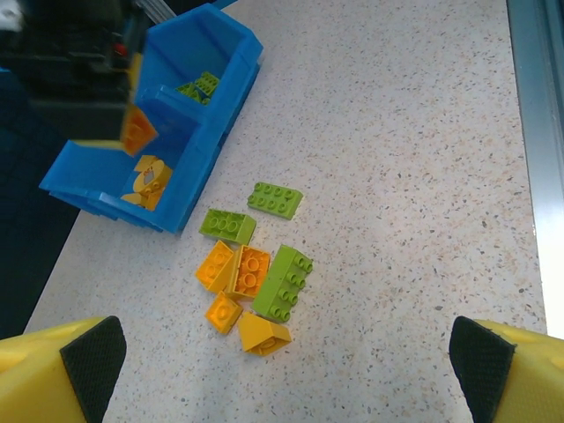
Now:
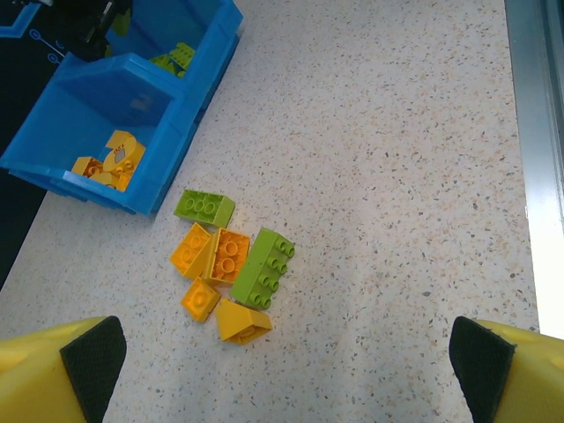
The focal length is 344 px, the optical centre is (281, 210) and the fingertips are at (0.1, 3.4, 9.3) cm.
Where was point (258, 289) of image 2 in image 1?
[278, 303]
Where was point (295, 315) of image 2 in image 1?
[313, 327]
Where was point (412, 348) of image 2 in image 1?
[425, 360]
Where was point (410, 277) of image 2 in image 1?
[422, 291]
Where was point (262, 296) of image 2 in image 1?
[281, 309]
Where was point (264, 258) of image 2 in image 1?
[284, 274]
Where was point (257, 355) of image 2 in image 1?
[277, 366]
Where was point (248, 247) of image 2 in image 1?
[268, 263]
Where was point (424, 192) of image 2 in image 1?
[435, 211]
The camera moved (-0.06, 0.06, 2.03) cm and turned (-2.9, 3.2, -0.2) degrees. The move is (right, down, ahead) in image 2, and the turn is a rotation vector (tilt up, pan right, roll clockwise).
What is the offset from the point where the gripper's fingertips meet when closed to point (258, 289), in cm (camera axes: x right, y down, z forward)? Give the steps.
Match in image 1: (278, 303)
Lens distortion: small
Without the rotation = (278, 303) rotated by (2.9, -3.2, 0.2) degrees = (259, 285)
Disparity in y = 285 - 289 = -4 px, too small to triangulate
Depth ~ 28.3 cm
Right of the camera = (x - centre x) * depth / focal length = (258 - 281) * 28.3 / 344 = -1.9 cm
Down from the camera = (y - centre y) * depth / focal length = (289 - 210) * 28.3 / 344 = 6.5 cm
From the fingertips = (right, down, depth) - fingertips = (-1.9, 6.5, 28.3) - (0.1, 3.4, 9.3) = (-2.0, 3.1, 19.0) cm
Is that point where the fingertips would close? no
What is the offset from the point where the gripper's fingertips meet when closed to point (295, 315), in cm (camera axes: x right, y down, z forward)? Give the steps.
Match in image 1: (313, 327)
Lens distortion: small
Without the rotation = (313, 327) rotated by (2.9, -3.2, 0.2) degrees = (293, 308)
Disparity in y = 308 - 315 = -7 px, too small to triangulate
Depth ~ 28.2 cm
Right of the camera = (x - centre x) * depth / focal length = (295 - 281) * 28.2 / 344 = 1.1 cm
Down from the camera = (y - centre y) * depth / focal length = (315 - 210) * 28.2 / 344 = 8.6 cm
From the fingertips = (right, down, depth) - fingertips = (1.1, 8.6, 28.2) - (0.1, 3.4, 9.3) = (1.0, 5.2, 18.9) cm
Is that point where the fingertips would close? no
